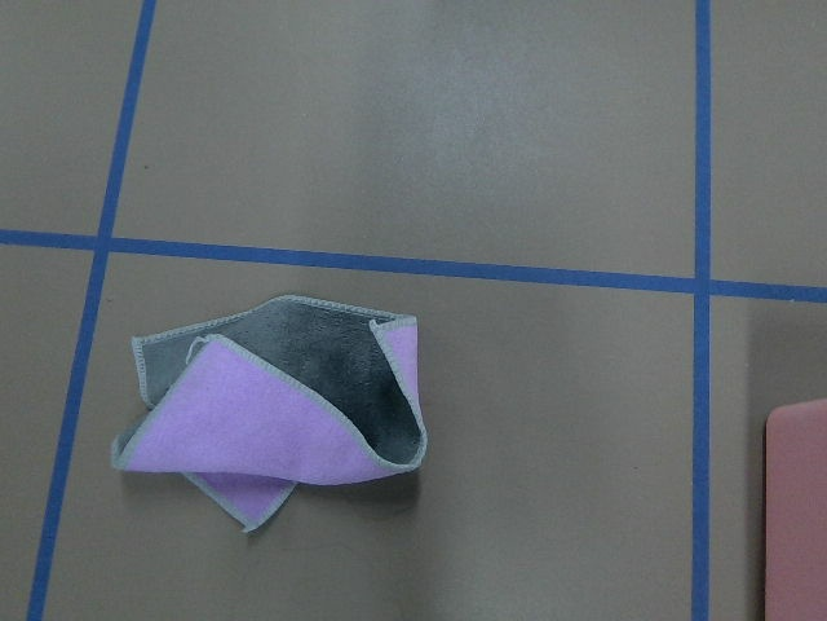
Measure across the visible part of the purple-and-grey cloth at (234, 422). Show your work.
True size ≈ 18.7 cm
Edge pixels: (112, 457), (417, 370)
Apparent size = √((417 - 112)² + (457 - 370)²) = 317 px
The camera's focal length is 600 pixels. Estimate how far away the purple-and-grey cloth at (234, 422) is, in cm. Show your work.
Depth = focal length · true size / apparent size = 600 · 18.7 / 317 = 35.4 cm
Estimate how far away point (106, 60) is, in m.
0.43
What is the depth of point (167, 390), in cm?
38.3
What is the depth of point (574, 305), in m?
0.39
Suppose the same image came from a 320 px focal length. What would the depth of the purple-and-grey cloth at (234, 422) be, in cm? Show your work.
Depth = focal length · true size / apparent size = 320 · 18.7 / 317 = 18.9 cm
